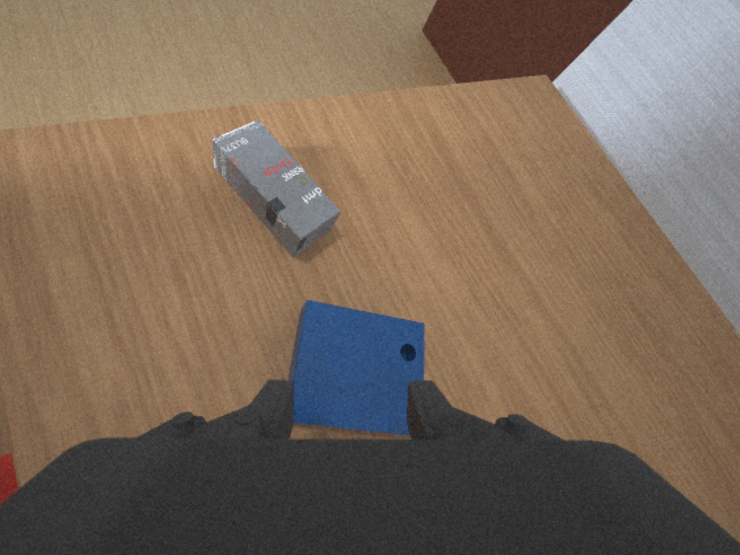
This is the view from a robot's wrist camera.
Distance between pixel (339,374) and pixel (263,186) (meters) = 0.132
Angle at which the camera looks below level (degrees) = 61
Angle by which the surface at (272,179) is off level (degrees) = 0
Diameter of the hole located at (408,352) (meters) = 0.011
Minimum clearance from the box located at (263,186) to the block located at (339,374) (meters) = 0.039
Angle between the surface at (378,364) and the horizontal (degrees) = 0
